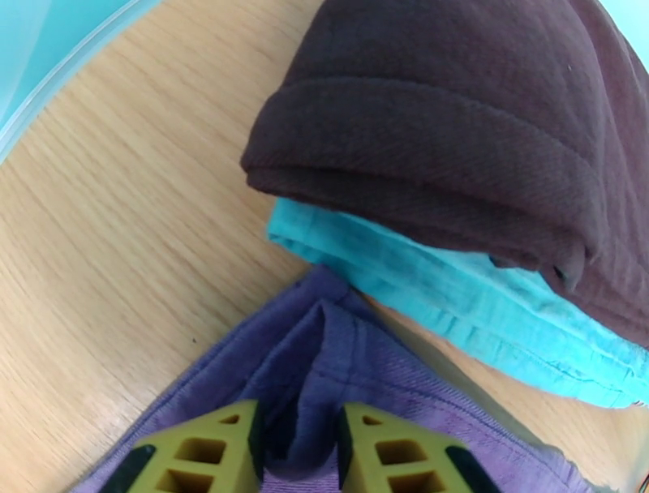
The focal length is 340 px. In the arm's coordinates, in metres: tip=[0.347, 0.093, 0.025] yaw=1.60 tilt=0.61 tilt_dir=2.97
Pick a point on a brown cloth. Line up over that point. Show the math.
Brown cloth: at (471, 126)
Where the gripper would land: (312, 416)
Offset right in the image ≈ 0.026 m
Offset up in the image ≈ 0.071 m
Image right, in the arm's axes = (cos(yaw), sin(yaw)) = (cos(1.60), sin(1.60)) = (-0.029, 1.000)
Image up, in the arm's axes = (-sin(yaw), cos(yaw)) = (-1.000, -0.029)
Move = offset right × image right + offset up × image up = 0.026 × (-0.029, 1.000) + 0.071 × (-1.000, -0.029) = (-0.072, 0.024) m
New position = tip + move = (0.347, 0.093) + (-0.072, 0.024) = (0.275, 0.117) m
Distance to move = √((-0.072)² + 0.024²) = 0.076 m
Already lined up (within 0.02 m)? 0.076 ≥ 0.02, so no
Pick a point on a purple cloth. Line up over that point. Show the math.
Purple cloth: at (316, 351)
Where the gripper would land: (312, 416)
Offset right in the image ≈ 0.003 m
Offset up in the image ≈ 0.019 m
Image right, in the arm's axes = (cos(yaw), sin(yaw)) = (cos(1.60), sin(1.60)) = (-0.029, 1.000)
Image up, in the arm's axes = (-sin(yaw), cos(yaw)) = (-1.000, -0.029)
Move = offset right × image right + offset up × image up = 0.003 × (-0.029, 1.000) + 0.019 × (-1.000, -0.029) = (-0.019, 0.002) m
New position = tip + move = (0.347, 0.093) + (-0.019, 0.002) = (0.328, 0.095) m
Distance to move = √((-0.019)² + 0.002²) = 0.019 m
Already lined up (within 0.02 m)? 0.019 < 0.02, so yes
